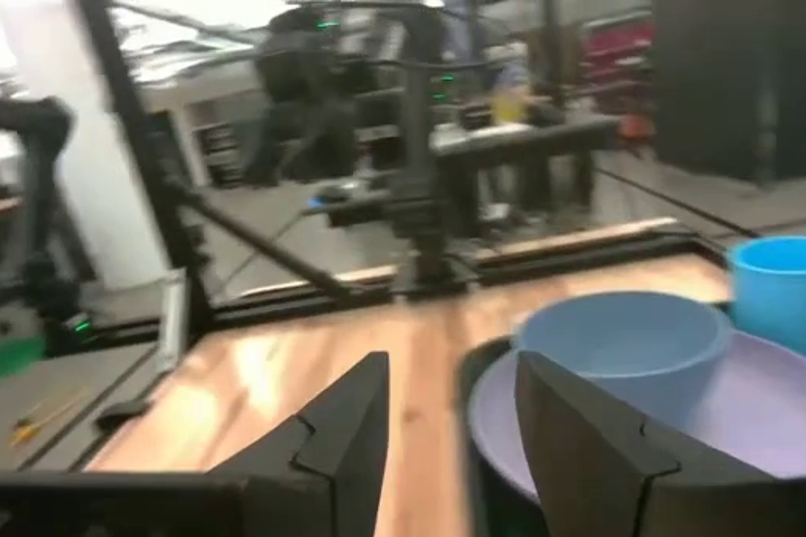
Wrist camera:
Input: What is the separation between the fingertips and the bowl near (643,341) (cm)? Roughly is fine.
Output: 37 centimetres
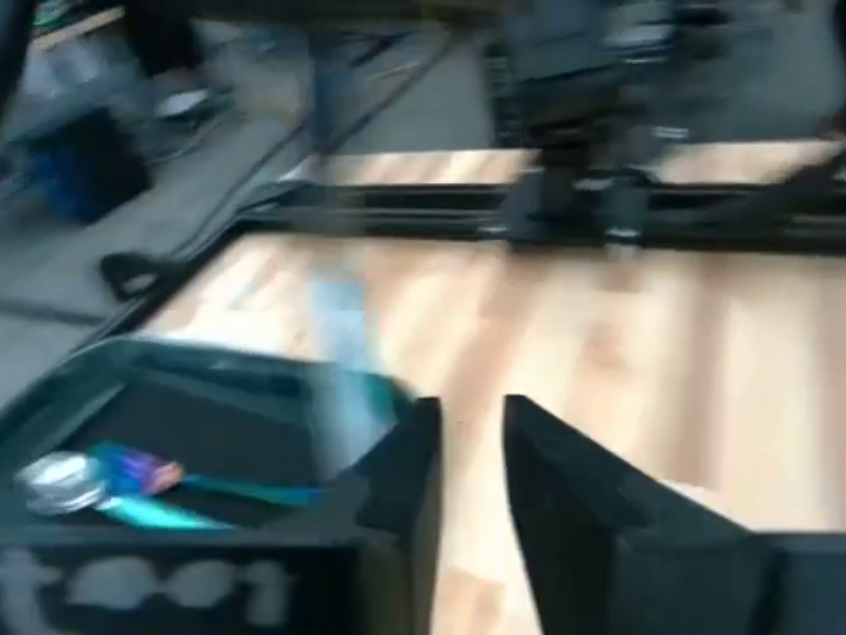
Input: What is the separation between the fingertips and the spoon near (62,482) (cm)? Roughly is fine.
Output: 36 centimetres
